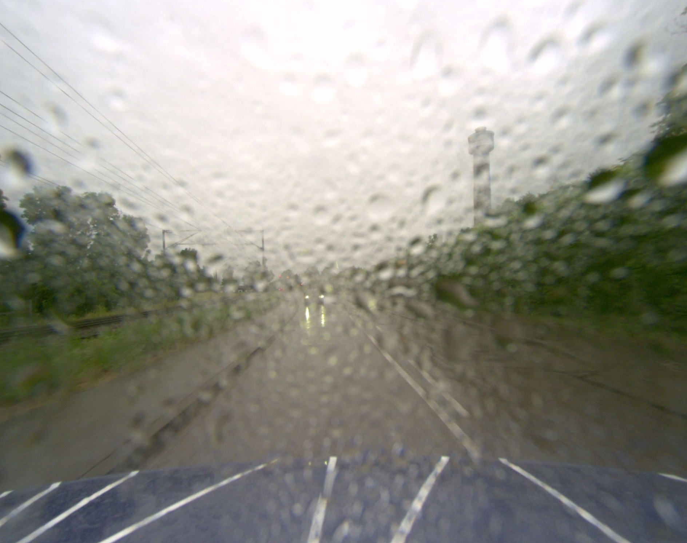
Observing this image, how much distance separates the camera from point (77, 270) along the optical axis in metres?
20.4

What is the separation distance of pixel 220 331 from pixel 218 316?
0.54 metres

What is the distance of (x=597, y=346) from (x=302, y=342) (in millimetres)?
7886

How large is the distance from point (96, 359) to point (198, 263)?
2359 inches

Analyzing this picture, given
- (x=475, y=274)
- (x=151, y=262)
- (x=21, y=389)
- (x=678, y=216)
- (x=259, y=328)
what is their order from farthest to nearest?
(x=151, y=262), (x=475, y=274), (x=259, y=328), (x=678, y=216), (x=21, y=389)

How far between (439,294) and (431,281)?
1261mm

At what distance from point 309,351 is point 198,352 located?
8.86ft

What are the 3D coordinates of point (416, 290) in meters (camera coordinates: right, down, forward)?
(6.10, 1.70, 27.98)

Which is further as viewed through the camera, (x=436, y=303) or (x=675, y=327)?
(x=436, y=303)

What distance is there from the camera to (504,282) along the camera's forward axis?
13.2m

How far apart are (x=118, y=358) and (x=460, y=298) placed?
625 inches

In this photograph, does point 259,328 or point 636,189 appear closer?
point 636,189

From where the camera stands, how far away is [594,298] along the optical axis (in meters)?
8.84

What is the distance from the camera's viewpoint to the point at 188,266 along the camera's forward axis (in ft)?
194

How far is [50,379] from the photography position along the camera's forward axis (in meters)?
4.38

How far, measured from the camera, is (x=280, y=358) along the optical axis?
7.73 meters

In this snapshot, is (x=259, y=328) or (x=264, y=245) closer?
(x=259, y=328)

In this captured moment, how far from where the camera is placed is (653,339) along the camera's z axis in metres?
7.22

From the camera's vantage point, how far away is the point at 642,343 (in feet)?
23.6

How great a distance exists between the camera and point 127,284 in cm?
3023

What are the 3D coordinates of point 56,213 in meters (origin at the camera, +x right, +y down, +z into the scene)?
(-18.10, -3.61, 20.53)

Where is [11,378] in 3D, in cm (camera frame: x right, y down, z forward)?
(-416, 133, 394)

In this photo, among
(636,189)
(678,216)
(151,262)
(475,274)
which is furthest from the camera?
(151,262)
